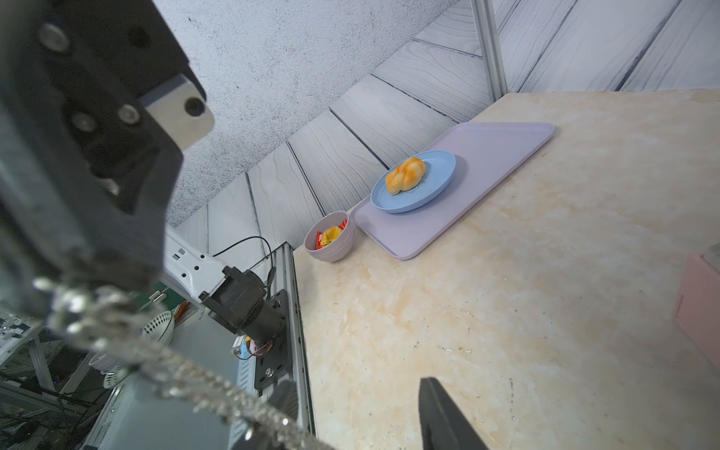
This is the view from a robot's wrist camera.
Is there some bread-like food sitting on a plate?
Yes, a golden, bread-like item is sitting on a plate.

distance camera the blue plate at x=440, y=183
Roughly 492 millimetres.

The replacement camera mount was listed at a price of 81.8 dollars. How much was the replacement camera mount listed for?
It was listed for 81.8 dollars.

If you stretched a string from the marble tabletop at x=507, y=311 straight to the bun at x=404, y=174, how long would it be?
I'd say 344 millimetres.

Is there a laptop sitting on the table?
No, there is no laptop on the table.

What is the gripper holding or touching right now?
Nothing that can be seen.

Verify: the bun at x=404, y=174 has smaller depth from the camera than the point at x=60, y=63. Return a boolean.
False

